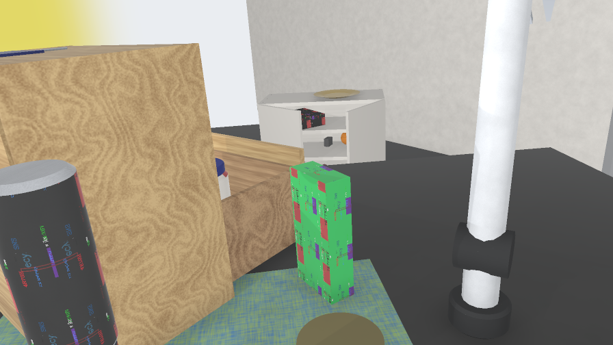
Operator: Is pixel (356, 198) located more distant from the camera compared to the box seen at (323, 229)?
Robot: Yes
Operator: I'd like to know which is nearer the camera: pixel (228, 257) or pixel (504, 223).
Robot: pixel (504, 223)
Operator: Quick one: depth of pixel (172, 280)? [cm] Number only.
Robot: 53.6
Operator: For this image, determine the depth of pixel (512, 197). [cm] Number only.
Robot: 88.2
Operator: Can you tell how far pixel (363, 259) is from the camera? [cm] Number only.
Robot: 69.7
